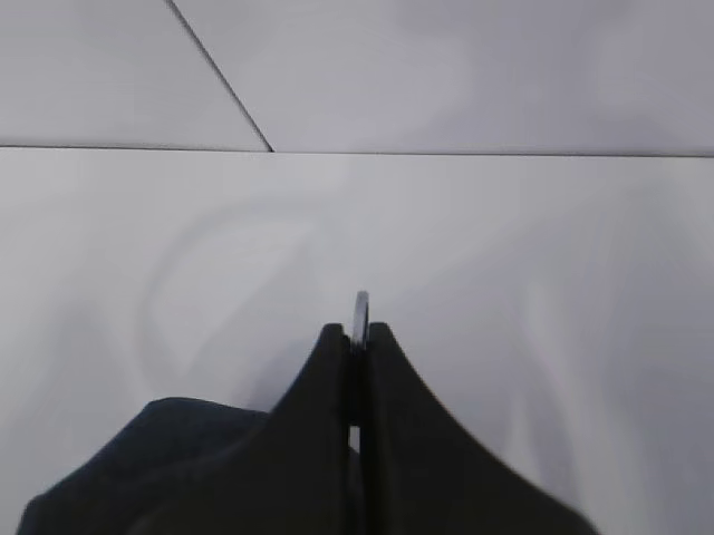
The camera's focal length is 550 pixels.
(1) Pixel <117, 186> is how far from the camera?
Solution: 417 millimeters
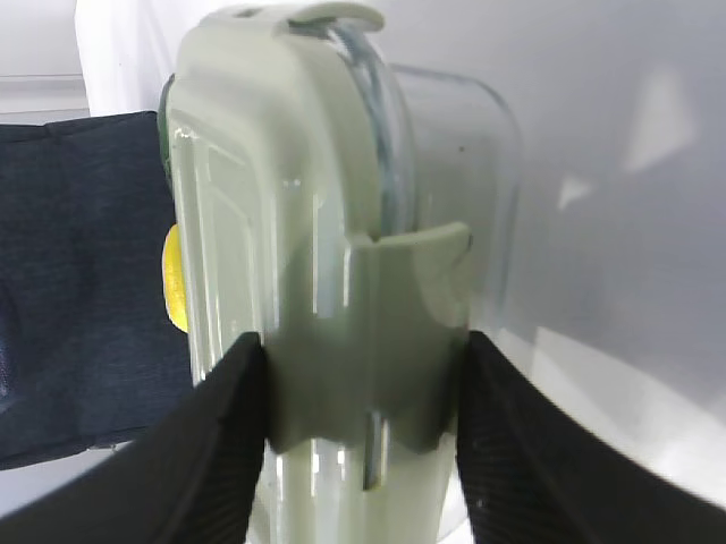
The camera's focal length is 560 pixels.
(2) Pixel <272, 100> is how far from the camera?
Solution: 94 millimeters
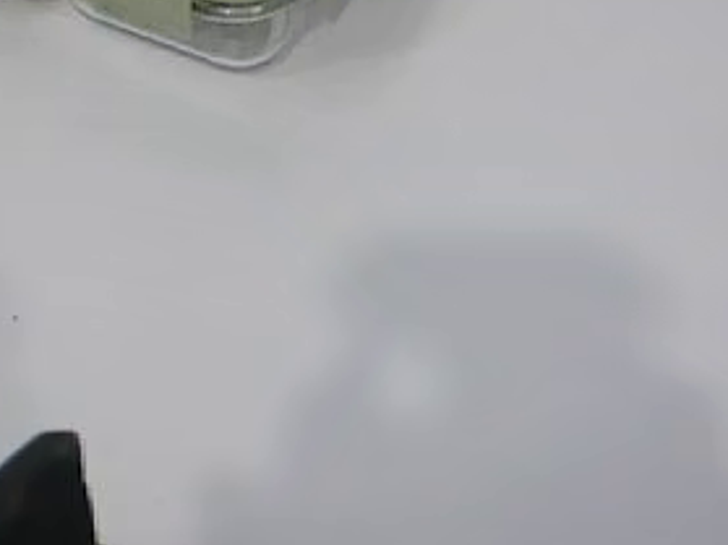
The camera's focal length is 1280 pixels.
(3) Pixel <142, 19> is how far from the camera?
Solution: 434 millimeters
